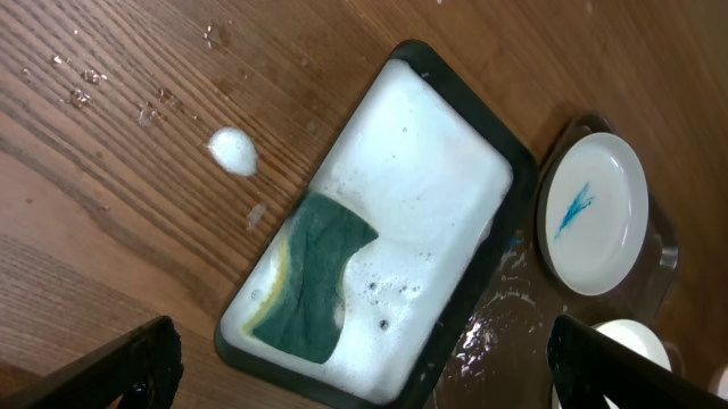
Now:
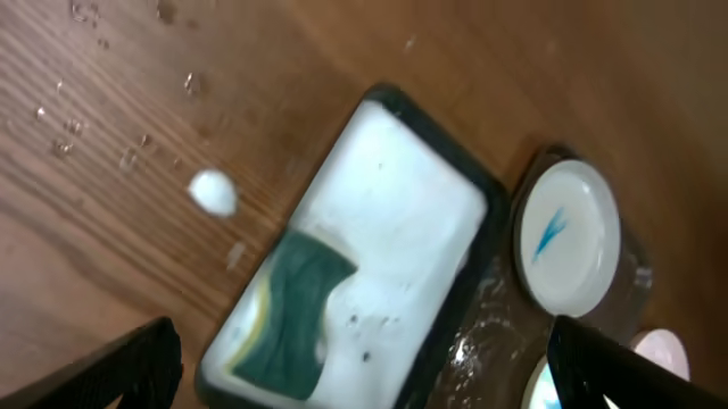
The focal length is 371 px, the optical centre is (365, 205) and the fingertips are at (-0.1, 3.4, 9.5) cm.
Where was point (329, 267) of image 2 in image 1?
[349, 232]
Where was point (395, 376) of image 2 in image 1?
[411, 345]
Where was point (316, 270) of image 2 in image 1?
[336, 234]
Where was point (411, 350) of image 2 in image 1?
[428, 320]
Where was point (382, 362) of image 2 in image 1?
[399, 331]
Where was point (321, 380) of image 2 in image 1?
[338, 345]
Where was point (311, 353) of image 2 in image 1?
[329, 318]
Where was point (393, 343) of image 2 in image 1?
[410, 312]
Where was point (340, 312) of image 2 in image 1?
[359, 279]
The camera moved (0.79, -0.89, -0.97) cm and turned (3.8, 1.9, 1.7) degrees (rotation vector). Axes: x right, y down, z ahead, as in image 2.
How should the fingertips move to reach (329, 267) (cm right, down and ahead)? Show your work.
Match in image 1: (349, 232)
Lens distortion: small
Without the rotation = (349, 232) rotated by (-3.8, -1.9, -1.7) degrees = (338, 258)
Shift in x = 338 - 329 = 9 px, too small to triangulate
Depth ≈ 28.0 cm
Right of the camera = (x - centre x) * depth / focal length = (329 - 365) * 28.0 / 371 = -2.7 cm
Down from the camera = (y - centre y) * depth / focal length = (267 - 205) * 28.0 / 371 = 4.7 cm
Offset = (right, down, depth) - fingertips = (-2.7, 4.7, 28.0) - (-0.1, 3.4, 9.5) = (-2.6, 1.3, 18.5) cm
Between the fingers? no
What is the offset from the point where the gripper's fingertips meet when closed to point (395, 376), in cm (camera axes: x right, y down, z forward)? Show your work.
Match in image 1: (411, 345)
Lens distortion: small
Without the rotation = (411, 345) rotated by (-3.8, -1.9, -1.7) degrees = (404, 372)
Shift in x = 404 - 395 = 9 px, too small to triangulate
Depth ≈ 32.9 cm
Right of the camera = (x - centre x) * depth / focal length = (395 - 365) * 32.9 / 371 = 2.7 cm
Down from the camera = (y - centre y) * depth / focal length = (376 - 205) * 32.9 / 371 = 15.2 cm
Offset = (right, down, depth) - fingertips = (2.7, 15.2, 32.9) - (-0.1, 3.4, 9.5) = (2.8, 11.8, 23.4) cm
Between the fingers? no
